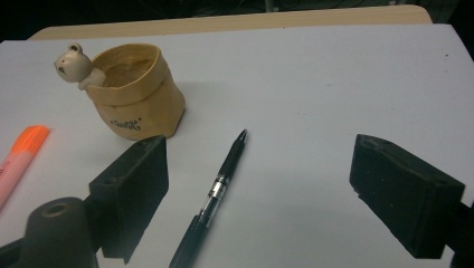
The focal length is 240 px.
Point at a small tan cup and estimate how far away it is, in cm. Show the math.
Position in the image: (139, 98)
Edges: (98, 113), (171, 77)
Apparent span = sqrt((171 - 98)**2 + (113 - 77)**2) = 81 px
Actual span ~ 7.5 cm
Depth = focal length * actual span / apparent span = 240 * 7.5 / 81 = 22.2 cm
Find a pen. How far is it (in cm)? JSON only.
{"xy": [192, 246], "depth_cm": 17.2}
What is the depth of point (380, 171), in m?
0.079
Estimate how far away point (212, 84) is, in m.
0.296
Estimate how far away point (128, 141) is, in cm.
26.1
